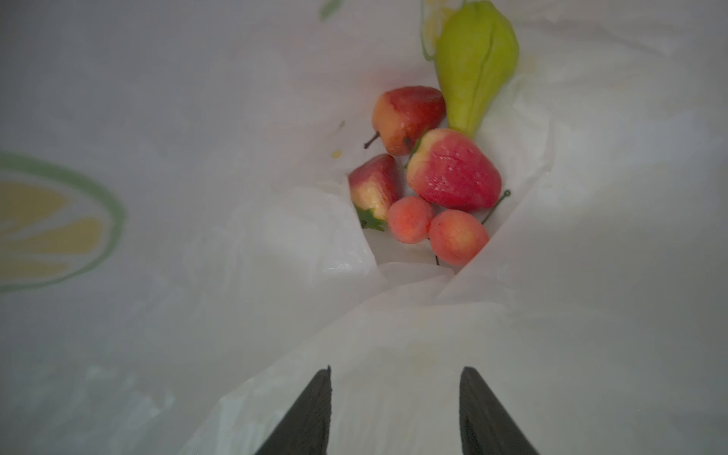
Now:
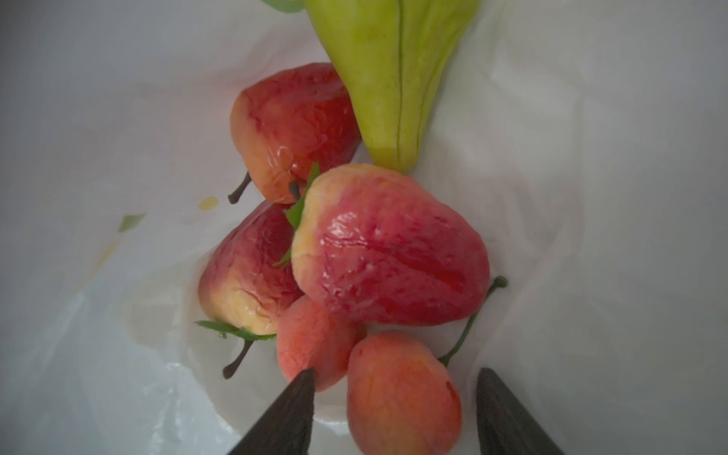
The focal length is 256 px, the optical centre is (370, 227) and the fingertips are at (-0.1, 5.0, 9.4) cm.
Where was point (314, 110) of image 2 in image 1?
[423, 105]
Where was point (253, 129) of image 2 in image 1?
[392, 108]
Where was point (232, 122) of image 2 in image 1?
[377, 105]
